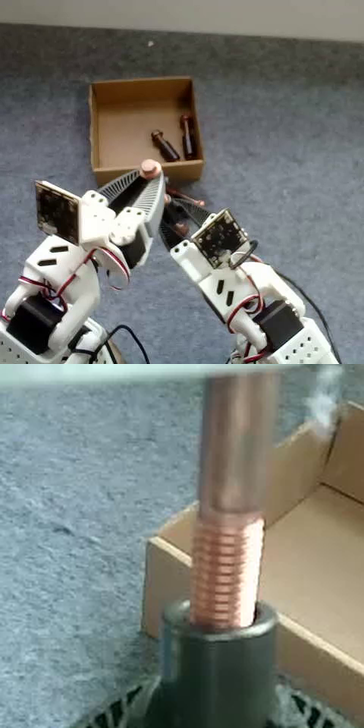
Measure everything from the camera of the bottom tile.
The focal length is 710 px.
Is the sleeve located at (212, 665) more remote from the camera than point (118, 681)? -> No.
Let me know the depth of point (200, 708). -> It's about 10.8 cm away.
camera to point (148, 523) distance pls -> Around 35.5 cm.
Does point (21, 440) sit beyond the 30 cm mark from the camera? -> Yes.
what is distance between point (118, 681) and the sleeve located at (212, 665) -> Roughly 18.2 cm in a straight line.
